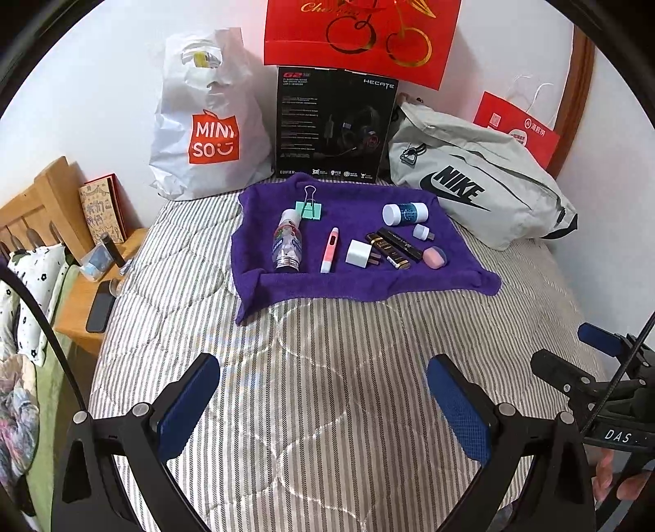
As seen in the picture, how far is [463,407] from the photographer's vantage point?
73 millimetres

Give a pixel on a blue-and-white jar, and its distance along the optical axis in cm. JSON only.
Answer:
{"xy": [405, 213], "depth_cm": 38.6}

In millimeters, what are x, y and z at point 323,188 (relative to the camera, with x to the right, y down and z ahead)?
(-1, -166, 414)

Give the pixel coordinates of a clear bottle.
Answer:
(287,242)

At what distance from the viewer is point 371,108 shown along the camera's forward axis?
366 mm

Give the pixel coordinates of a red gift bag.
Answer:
(360, 37)

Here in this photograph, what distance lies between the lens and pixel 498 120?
0.351 meters

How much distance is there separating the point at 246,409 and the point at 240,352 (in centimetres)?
6.4

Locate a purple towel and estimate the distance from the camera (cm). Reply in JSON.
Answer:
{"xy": [356, 282], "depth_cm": 29.3}

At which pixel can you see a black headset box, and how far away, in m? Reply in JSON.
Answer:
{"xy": [333, 122], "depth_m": 0.389}

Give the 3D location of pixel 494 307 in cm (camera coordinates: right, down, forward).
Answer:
(26.6, 3.7, 32.6)

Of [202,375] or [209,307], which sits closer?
[202,375]

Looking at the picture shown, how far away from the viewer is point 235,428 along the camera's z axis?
0.209m

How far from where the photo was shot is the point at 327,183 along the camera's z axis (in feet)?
1.354

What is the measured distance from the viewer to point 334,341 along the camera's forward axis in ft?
0.914

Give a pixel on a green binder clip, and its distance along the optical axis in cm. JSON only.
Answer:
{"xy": [310, 208], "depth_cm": 38.9}

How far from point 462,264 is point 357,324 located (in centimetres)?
19.3

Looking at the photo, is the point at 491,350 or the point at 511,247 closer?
the point at 491,350

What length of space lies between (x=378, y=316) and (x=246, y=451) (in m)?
0.215

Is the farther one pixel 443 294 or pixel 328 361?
pixel 443 294

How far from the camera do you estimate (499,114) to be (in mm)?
346

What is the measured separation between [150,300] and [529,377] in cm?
54.8

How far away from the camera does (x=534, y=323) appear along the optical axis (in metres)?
0.312
